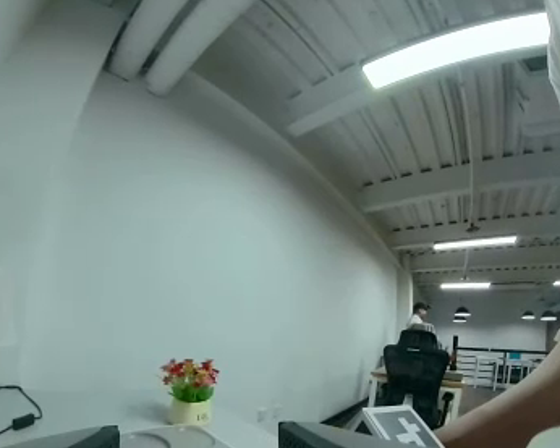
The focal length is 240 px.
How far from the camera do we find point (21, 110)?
572mm

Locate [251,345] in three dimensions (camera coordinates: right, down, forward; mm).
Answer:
(-147, 762, 1430)

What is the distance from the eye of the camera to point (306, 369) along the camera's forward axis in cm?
188.5

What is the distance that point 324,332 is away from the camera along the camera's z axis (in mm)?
2190

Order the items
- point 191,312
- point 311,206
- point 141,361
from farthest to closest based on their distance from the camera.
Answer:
point 311,206 → point 191,312 → point 141,361

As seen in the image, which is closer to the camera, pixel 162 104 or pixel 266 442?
pixel 266 442

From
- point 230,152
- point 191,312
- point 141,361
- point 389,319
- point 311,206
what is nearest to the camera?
point 141,361

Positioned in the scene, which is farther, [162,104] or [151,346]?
[162,104]

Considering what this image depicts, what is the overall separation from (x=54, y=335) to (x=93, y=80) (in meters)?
1.111

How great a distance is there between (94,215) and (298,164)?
1826 millimetres

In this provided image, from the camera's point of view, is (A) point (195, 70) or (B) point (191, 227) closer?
(B) point (191, 227)

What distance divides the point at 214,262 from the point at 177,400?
35.13 inches

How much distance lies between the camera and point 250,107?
186.9 centimetres

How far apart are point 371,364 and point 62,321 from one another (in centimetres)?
375.5

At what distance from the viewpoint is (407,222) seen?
4.175 metres

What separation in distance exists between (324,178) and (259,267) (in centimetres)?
132.3

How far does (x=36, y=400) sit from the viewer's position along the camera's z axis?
0.317 meters

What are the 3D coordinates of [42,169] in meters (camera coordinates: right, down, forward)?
(-0.766, -0.256, 0.602)

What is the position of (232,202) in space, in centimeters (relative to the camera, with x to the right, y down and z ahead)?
(-29.1, -13.8, 156.4)

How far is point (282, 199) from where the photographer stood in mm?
2011

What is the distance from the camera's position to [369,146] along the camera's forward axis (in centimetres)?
272.0

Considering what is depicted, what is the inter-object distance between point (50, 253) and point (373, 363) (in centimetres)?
393.8

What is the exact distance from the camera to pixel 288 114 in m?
2.157
